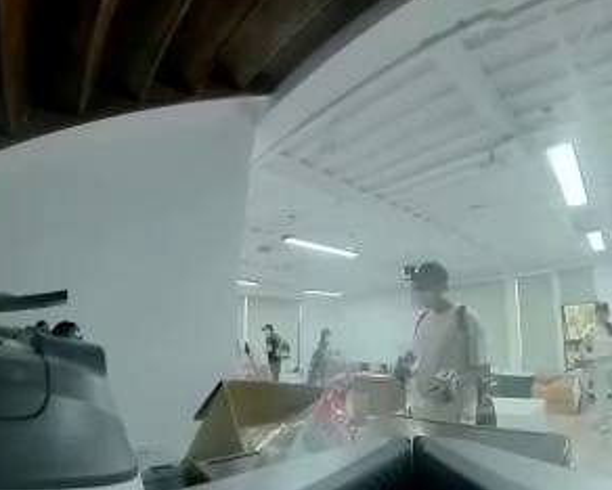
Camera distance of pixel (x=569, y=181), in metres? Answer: The camera is 1.98 m from pixel (x=569, y=181).
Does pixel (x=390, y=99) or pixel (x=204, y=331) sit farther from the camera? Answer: Pixel (x=390, y=99).
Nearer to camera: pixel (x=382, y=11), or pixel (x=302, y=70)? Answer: Pixel (x=382, y=11) is the nearer one.
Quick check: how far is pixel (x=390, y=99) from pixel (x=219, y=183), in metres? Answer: About 1.24 m apart.
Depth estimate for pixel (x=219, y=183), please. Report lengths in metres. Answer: 1.86 m.
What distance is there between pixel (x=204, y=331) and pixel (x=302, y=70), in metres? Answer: About 1.50 m apart.
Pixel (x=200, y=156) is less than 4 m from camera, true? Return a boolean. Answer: True
